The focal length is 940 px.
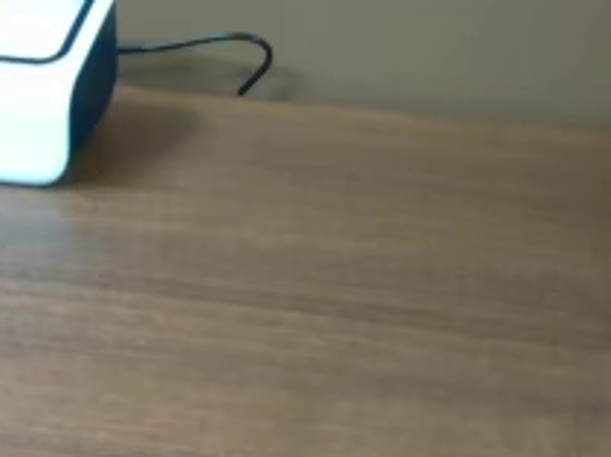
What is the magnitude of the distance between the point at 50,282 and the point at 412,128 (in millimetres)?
256

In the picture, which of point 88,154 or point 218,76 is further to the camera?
point 218,76

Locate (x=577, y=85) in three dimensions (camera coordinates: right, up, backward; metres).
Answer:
(0.180, 0.094, -0.603)

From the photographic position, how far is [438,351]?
410mm

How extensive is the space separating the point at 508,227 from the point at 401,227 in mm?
58

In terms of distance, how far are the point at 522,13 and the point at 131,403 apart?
0.355m

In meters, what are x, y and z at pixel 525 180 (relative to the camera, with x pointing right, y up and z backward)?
(0.129, 0.028, -0.544)

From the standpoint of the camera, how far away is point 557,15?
1.906 ft

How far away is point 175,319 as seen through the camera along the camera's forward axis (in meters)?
0.424

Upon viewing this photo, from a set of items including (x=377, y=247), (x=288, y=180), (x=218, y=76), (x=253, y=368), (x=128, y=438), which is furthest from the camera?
(x=218, y=76)

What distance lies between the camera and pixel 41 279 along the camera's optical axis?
44.7 centimetres

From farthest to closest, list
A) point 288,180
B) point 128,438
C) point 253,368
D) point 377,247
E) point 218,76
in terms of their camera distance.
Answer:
1. point 218,76
2. point 288,180
3. point 377,247
4. point 253,368
5. point 128,438

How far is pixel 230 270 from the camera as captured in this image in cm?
45.8

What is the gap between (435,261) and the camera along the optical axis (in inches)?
18.50

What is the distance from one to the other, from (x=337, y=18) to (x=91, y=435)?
0.335 meters

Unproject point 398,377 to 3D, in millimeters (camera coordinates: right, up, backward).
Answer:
(39, -61, -395)

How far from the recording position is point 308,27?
609mm

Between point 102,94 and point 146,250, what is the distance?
0.131 meters

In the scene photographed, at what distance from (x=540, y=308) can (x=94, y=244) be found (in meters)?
0.218

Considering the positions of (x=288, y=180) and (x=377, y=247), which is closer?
(x=377, y=247)

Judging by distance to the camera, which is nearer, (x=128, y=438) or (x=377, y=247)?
(x=128, y=438)

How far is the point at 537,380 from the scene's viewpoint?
1.294 ft

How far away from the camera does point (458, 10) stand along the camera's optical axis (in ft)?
1.932
